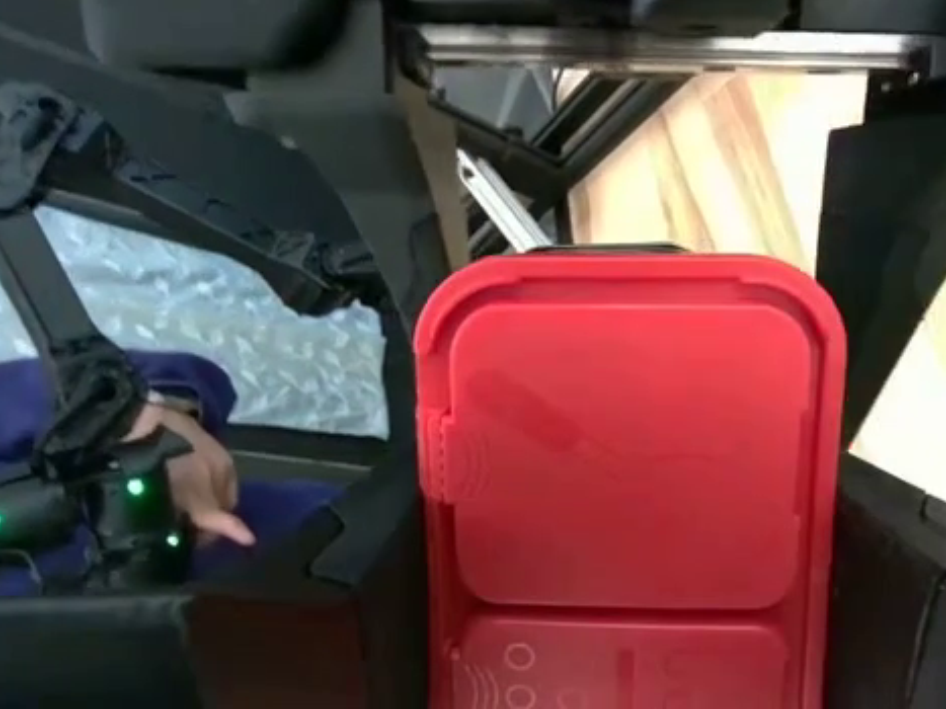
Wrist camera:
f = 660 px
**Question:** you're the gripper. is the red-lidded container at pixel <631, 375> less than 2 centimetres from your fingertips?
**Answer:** no

